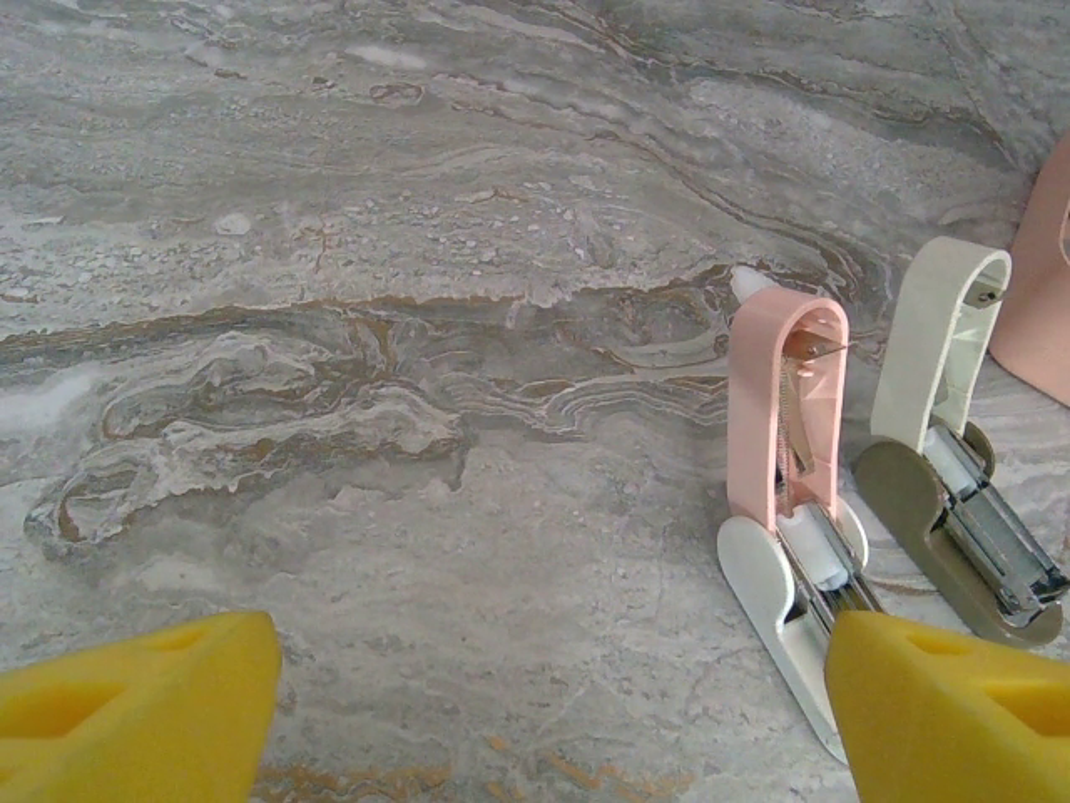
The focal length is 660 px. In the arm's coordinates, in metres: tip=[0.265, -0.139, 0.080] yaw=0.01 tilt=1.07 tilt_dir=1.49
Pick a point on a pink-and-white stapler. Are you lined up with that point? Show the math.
Pink-and-white stapler: pixel (786, 502)
Where the gripper would land, going straight down: (502, 727)
Offset right in the picture ≈ 0.065 m
Offset up in the picture ≈ 0.048 m
Picture right, in the arm's axes = (cos(yaw), sin(yaw)) = (cos(0.01), sin(0.01)) = (1.000, 0.010)
Picture up, in the arm's axes = (-sin(yaw), cos(yaw)) = (-0.010, 1.000)
Move = offset right × picture right + offset up × picture up = 0.065 × (1.000, 0.010) + 0.048 × (-0.010, 1.000) = (0.065, 0.049) m
New position = tip + move = (0.265, -0.139) + (0.065, 0.049) = (0.330, -0.090) m
Distance to move = √(0.065² + 0.049²) = 0.081 m
Lined up (within 0.02 m)? 0.081 ≥ 0.02, so no
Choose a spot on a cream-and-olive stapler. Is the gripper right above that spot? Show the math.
Cream-and-olive stapler: pixel (962, 452)
Where the gripper would land, going straight down: (502, 727)
Offset right in the picture ≈ 0.125 m
Offset up in the picture ≈ 0.071 m
Picture right, in the arm's axes = (cos(yaw), sin(yaw)) = (cos(0.01), sin(0.01)) = (1.000, 0.010)
Picture up, in the arm's axes = (-sin(yaw), cos(yaw)) = (-0.010, 1.000)
Move = offset right × picture right + offset up × picture up = 0.125 × (1.000, 0.010) + 0.071 × (-0.010, 1.000) = (0.124, 0.072) m
New position = tip + move = (0.265, -0.139) + (0.124, 0.072) = (0.389, -0.067) m
Distance to move = √(0.124² + 0.072²) = 0.143 m
Lined up (within 0.02 m)? 0.143 ≥ 0.02, so no
